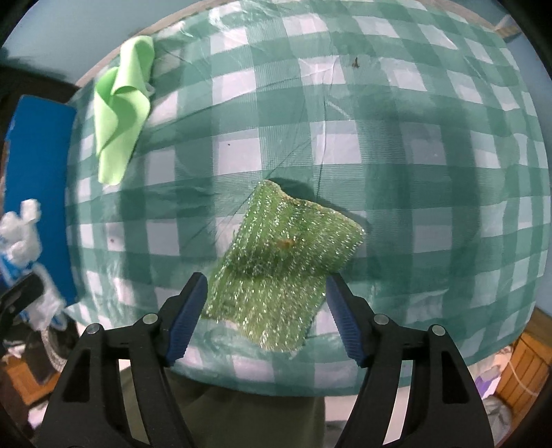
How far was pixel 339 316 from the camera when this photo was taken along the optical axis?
0.088m

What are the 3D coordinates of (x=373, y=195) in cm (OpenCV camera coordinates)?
(6.9, -1.8, 12.5)

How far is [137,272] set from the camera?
17.4 cm

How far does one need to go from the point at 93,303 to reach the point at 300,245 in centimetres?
28.7

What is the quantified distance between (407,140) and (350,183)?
5.4 cm

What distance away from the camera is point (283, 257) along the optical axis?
135 mm

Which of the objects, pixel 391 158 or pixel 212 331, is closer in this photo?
pixel 391 158

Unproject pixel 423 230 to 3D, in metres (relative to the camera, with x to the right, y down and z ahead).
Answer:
(0.107, 0.005, 0.118)

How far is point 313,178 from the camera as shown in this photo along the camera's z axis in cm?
13.3

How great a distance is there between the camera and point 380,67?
0.112 meters

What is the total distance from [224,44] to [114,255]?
0.234 meters

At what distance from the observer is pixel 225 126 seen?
0.143 m

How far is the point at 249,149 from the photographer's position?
0.463 feet

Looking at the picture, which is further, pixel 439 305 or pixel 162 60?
pixel 162 60

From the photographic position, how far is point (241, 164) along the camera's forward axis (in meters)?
0.143

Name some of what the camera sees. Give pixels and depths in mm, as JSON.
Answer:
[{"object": "light green cloth", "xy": [121, 110], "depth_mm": 138}]

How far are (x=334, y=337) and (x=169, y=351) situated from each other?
122 mm

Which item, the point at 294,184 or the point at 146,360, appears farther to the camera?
the point at 294,184
